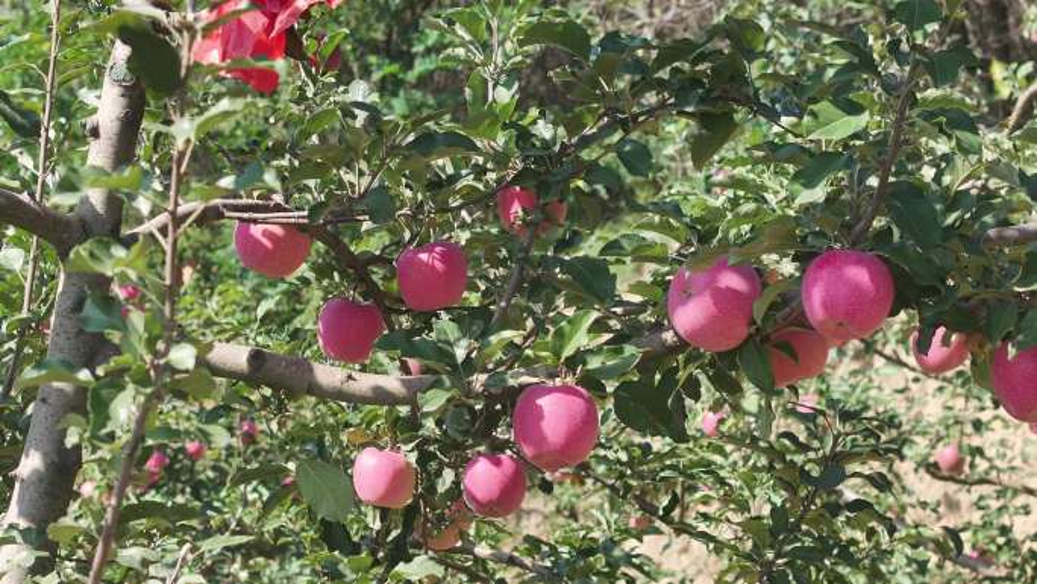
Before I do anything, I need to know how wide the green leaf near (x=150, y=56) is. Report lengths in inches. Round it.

2 inches

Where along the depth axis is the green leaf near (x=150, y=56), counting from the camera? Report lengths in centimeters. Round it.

160 centimeters

